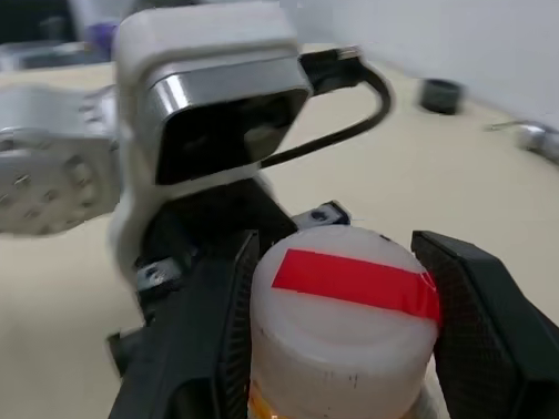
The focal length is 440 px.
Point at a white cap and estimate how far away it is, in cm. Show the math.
Location: (345, 310)
Edge pixels: (252, 330), (437, 330)
Span in pixels = 437 - 252 = 185 px
Real span ~ 3.4 cm
Distance = focal length * real span / span in pixels = 440 * 3.4 / 185 = 8.1 cm
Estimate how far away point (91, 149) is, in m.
0.18
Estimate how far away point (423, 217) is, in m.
0.41
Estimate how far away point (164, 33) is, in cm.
10.7
